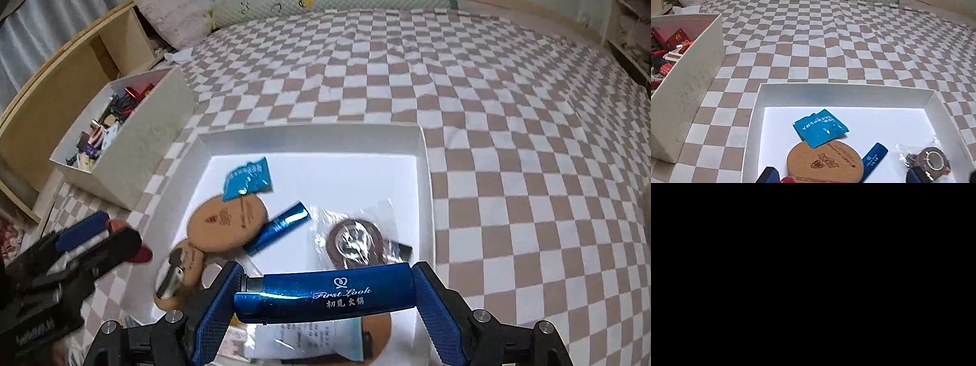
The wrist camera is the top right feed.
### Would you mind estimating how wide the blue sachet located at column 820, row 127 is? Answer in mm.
Roughly 66 millimetres.

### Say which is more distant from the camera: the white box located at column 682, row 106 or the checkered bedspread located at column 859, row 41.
Probably the checkered bedspread.

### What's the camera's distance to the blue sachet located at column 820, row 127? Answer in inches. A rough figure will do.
It's roughly 12 inches from the lens.

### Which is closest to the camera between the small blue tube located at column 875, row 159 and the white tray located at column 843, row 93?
The small blue tube is the nearer one.

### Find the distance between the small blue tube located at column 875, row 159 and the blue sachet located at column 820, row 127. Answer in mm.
Roughly 93 millimetres.

